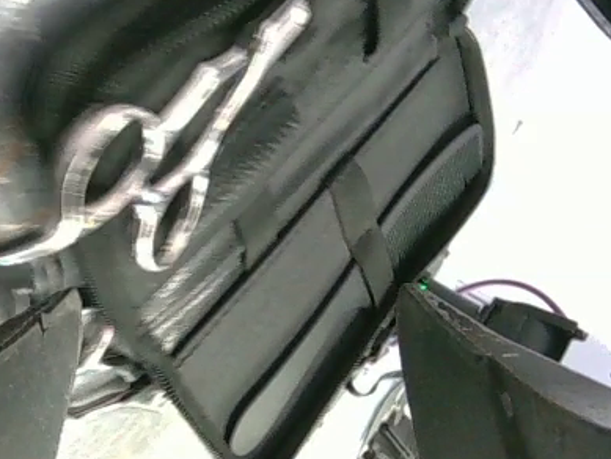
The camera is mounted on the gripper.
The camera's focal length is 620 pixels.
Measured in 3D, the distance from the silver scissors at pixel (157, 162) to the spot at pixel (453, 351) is 3.1 inches.
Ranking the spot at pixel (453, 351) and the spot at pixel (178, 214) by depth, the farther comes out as the spot at pixel (178, 214).
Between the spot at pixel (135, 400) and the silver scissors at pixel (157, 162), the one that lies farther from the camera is the spot at pixel (135, 400).
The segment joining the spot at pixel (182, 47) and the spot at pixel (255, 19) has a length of 1.0 inches.
